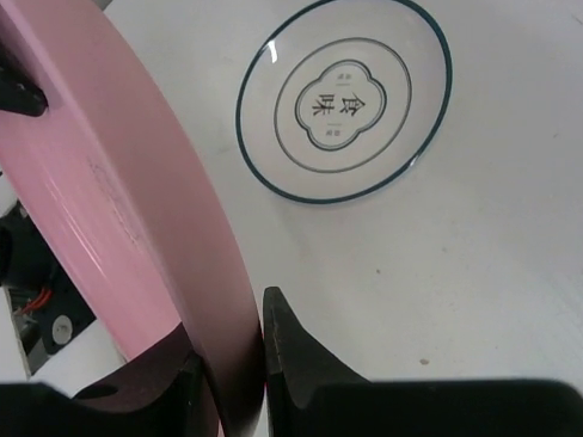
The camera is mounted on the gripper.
In the comparison between the spot at pixel <465, 94> and the spot at pixel <324, 359>, the closer to the camera is the spot at pixel <324, 359>.
From the camera, the spot at pixel <49, 141> is more distant than the spot at pixel <241, 311> by 0.103 m.
Along the camera's viewing axis, the spot at pixel <466, 186> is 0.336 m out.
Of the spot at pixel <176, 65> and the spot at pixel <127, 157>, the more distant from the viewpoint is the spot at pixel <176, 65>.
